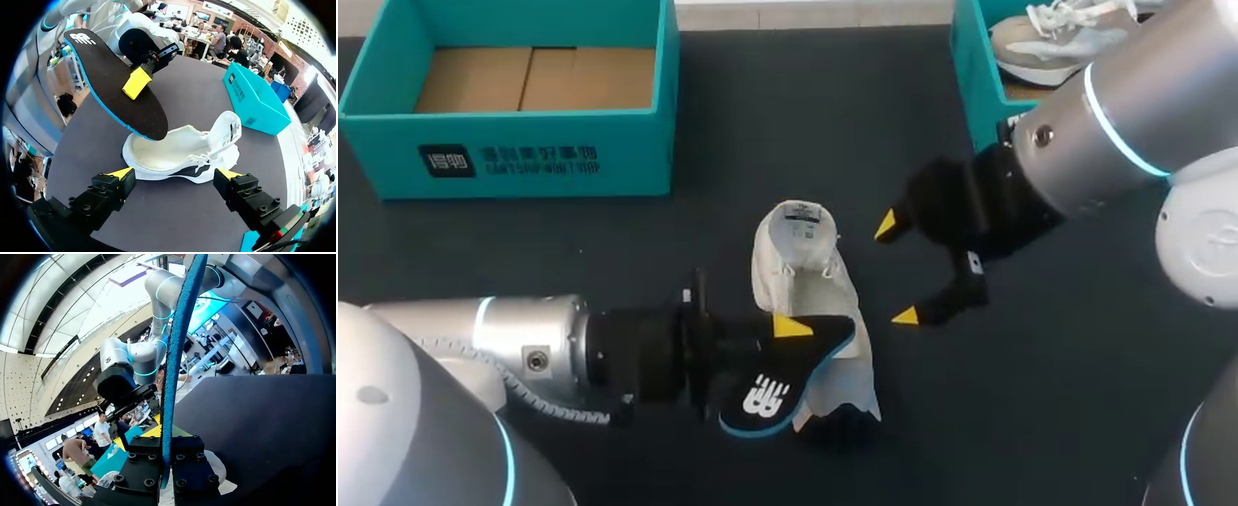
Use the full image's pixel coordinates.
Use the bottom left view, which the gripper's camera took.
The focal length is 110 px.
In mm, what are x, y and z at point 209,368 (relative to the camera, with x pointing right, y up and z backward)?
(1500, 509, -3671)

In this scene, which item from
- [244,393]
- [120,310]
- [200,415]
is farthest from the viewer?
[120,310]

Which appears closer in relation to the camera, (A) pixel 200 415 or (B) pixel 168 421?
(B) pixel 168 421

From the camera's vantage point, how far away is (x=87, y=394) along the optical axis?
600.7 cm

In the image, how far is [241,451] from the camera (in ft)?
0.539

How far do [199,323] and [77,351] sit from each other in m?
5.687

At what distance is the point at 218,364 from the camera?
2825 millimetres

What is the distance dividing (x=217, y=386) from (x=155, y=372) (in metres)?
0.380

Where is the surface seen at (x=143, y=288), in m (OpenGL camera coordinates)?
(-1.067, 4.222, -3.546)

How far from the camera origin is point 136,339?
5.978 meters

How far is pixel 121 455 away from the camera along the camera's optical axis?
0.387m

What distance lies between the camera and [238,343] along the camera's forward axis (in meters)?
1.649

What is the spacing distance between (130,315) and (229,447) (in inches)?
239.01

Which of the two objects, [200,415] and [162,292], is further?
[200,415]

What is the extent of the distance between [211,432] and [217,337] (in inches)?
141.65

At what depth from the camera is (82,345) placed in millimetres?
4118

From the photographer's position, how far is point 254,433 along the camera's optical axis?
0.562 ft
